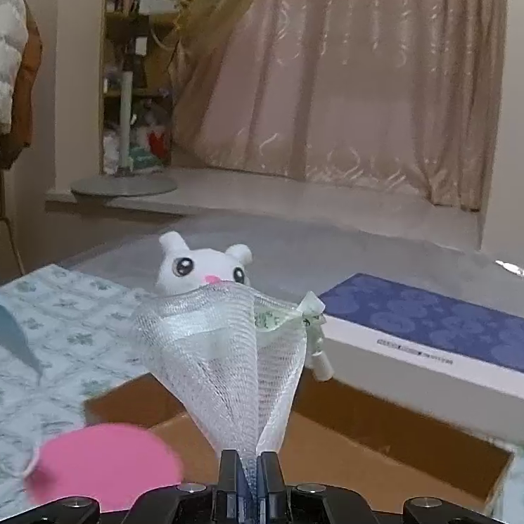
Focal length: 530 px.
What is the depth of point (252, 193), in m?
1.87
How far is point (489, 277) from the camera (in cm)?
106.0
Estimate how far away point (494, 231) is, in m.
1.27
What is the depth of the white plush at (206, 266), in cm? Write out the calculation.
Real size ≈ 10.8 cm
Opposite edges: (162, 262), (245, 270)
Apparent size = √((245 − 162)² + (270 − 262)²) = 83 px
Distance from the camera = focal length × real size ÷ apparent size = 530 × 10.8 ÷ 83 = 69.0 cm
